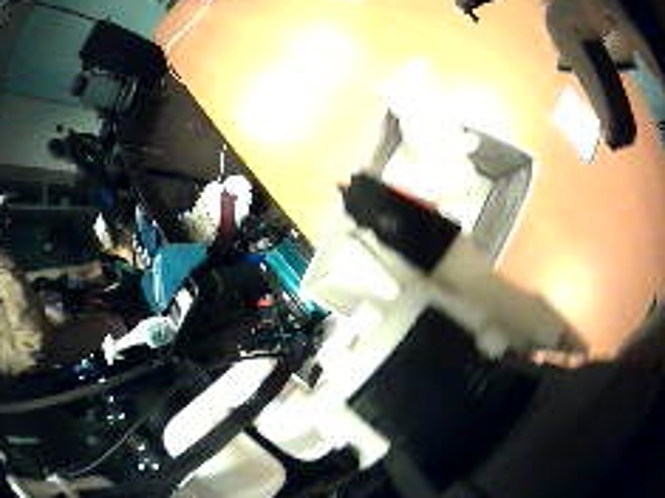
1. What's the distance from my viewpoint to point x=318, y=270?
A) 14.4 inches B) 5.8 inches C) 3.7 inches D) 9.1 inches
A) 14.4 inches
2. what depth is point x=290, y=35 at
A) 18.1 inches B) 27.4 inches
A) 18.1 inches
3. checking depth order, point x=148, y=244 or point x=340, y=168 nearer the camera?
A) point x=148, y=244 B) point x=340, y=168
B) point x=340, y=168
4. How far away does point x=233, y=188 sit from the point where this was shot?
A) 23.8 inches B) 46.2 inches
B) 46.2 inches
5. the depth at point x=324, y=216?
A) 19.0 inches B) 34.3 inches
A) 19.0 inches
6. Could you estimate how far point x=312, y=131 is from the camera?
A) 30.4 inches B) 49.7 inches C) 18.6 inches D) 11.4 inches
C) 18.6 inches
